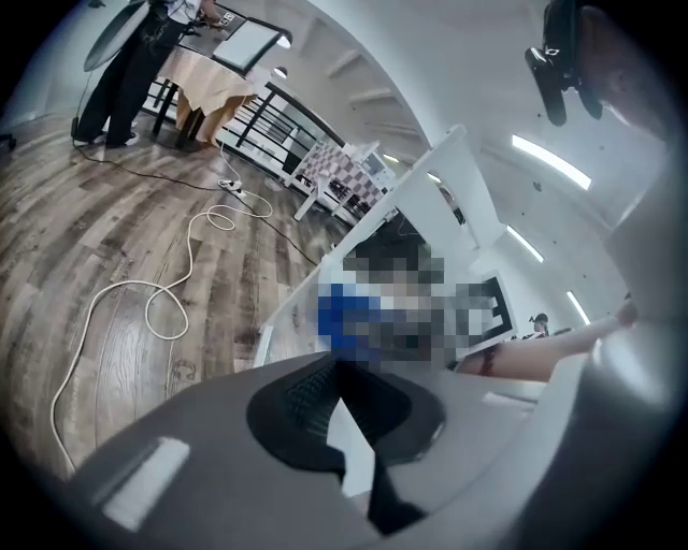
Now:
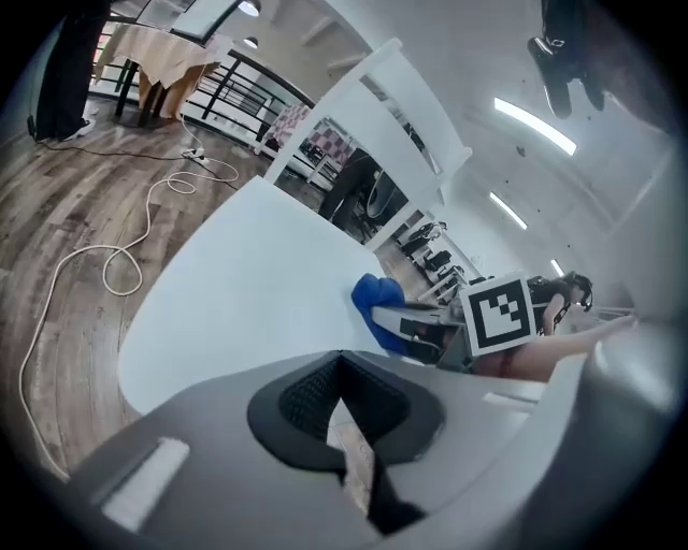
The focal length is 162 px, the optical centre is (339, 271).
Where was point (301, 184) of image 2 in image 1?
[326, 217]
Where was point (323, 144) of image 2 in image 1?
[353, 186]
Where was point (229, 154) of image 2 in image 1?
[262, 186]
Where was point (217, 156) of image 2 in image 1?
[252, 188]
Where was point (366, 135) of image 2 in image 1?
[425, 224]
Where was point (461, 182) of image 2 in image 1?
hidden
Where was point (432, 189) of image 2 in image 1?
[470, 263]
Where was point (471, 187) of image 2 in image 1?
hidden
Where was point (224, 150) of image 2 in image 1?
[257, 182]
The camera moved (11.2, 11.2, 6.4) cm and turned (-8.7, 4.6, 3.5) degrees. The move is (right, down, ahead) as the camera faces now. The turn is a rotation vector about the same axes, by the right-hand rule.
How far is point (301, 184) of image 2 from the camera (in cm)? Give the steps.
Match in image 1: (326, 217)
Lens distortion: too large to triangulate
Estimated depth ≈ 204.4 cm
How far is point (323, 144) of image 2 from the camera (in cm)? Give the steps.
Match in image 1: (353, 186)
Lens distortion: too large to triangulate
Estimated depth ≈ 119.2 cm
